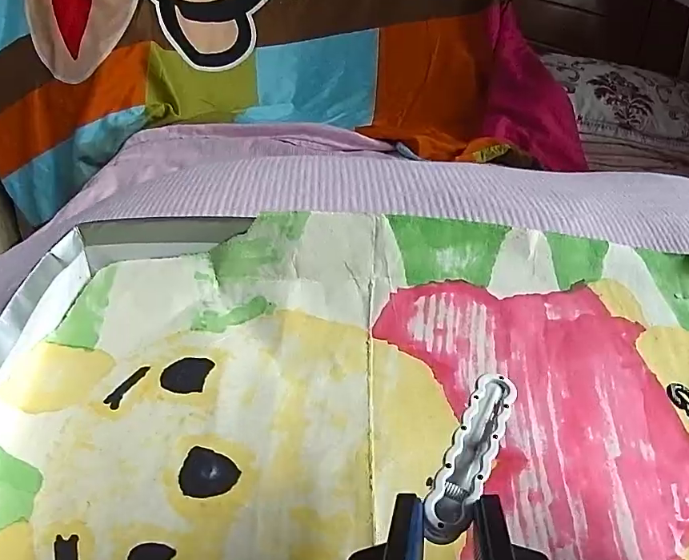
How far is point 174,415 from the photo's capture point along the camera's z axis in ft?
0.588

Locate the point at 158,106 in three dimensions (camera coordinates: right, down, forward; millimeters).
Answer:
(-404, -377, 954)

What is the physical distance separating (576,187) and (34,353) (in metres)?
0.350

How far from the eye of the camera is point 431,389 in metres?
0.193

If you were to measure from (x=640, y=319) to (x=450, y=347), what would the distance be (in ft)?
0.330

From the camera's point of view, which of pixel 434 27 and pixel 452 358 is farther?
pixel 434 27

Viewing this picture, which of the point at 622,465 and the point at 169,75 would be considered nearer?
the point at 622,465

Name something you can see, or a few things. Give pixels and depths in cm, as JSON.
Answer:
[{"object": "painted paper", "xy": [262, 371], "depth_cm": 19.7}, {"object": "silver hair clip", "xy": [476, 441], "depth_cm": 12.5}, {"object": "shallow tray", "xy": [46, 283], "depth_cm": 20.7}]

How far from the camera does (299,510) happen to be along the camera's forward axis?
152 millimetres

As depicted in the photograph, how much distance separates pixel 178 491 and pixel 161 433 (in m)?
0.026

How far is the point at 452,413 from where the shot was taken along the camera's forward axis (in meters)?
0.185

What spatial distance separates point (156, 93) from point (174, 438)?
0.973m

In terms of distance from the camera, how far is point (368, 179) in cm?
30.6

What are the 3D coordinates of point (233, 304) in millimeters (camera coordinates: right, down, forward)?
(-51, 10, 221)

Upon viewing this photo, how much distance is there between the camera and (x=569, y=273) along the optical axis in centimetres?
22.2

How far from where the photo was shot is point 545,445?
0.174 m

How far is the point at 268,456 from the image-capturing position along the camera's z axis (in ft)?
0.553

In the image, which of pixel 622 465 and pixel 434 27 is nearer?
pixel 622 465
